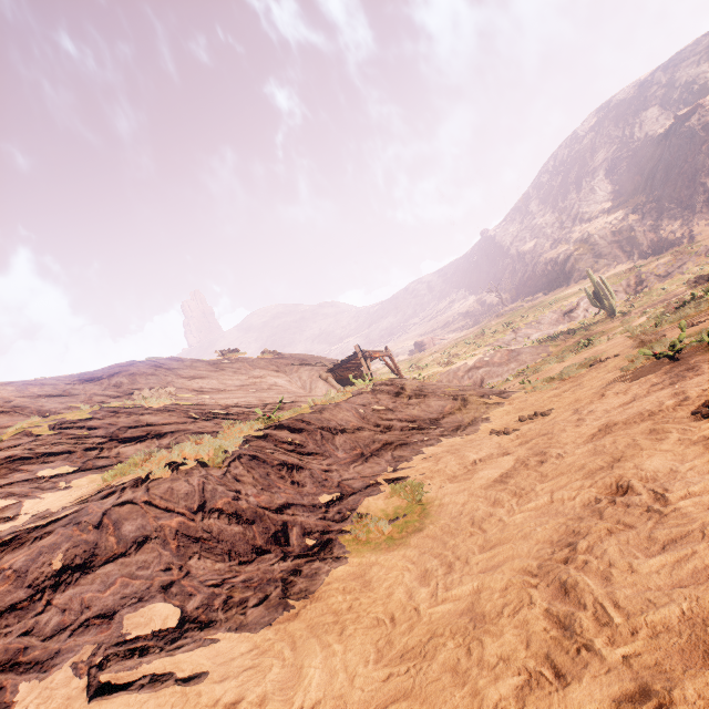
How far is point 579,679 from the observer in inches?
67.6

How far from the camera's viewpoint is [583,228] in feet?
214

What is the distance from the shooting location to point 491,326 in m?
51.4

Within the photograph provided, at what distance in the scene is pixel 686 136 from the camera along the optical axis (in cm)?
5153

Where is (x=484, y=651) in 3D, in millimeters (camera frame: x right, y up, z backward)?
(794, -1814, -2162)

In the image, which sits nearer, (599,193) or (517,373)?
(517,373)

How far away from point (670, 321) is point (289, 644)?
580 inches

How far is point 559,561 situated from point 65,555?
4.76m

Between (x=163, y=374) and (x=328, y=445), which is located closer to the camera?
(x=328, y=445)

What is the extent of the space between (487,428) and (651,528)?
590cm

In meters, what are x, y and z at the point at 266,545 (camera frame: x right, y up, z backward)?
(-1.09, -2.37, -4.39)

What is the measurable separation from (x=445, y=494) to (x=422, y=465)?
1230mm

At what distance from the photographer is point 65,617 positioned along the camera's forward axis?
3.29 meters

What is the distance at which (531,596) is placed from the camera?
2.44m

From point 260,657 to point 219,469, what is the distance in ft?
9.60

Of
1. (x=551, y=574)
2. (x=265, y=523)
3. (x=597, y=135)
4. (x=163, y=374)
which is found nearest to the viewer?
(x=551, y=574)

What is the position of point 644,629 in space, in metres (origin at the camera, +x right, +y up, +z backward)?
(1.48, -1.41, -1.81)

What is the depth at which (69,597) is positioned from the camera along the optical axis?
3443mm

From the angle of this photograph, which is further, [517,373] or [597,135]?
[597,135]

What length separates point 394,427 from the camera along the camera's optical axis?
28.1 feet

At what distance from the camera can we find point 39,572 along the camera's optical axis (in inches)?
142

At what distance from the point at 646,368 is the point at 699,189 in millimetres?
57398

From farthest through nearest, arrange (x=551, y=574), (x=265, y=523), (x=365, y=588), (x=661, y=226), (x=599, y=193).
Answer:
(x=599, y=193)
(x=661, y=226)
(x=265, y=523)
(x=365, y=588)
(x=551, y=574)
